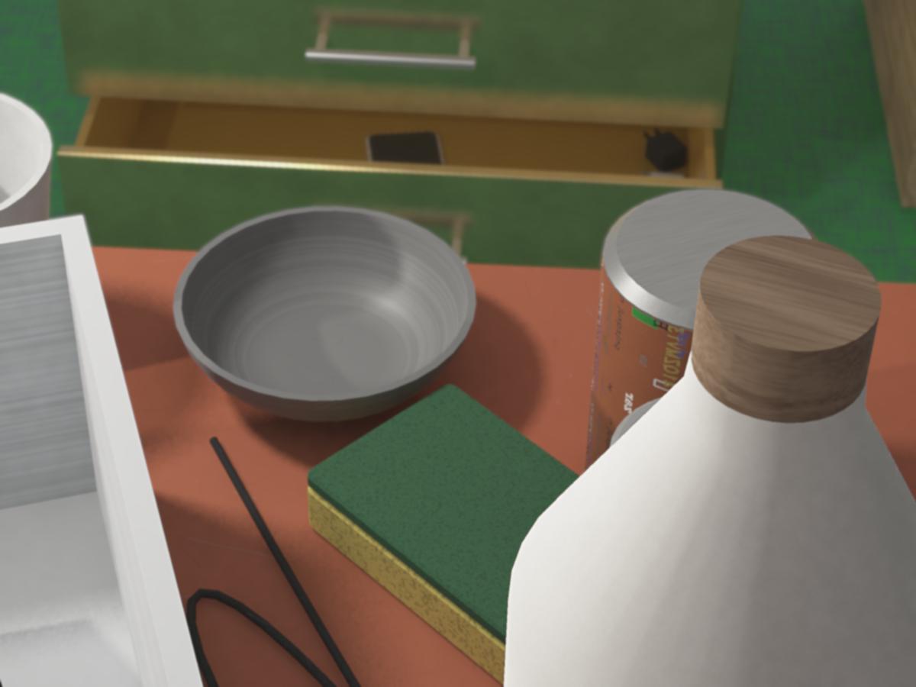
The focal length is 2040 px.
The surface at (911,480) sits 29.4 inches from the camera.
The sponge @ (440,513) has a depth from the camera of 27.2 inches.
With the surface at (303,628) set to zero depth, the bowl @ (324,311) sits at 4.6 inches.
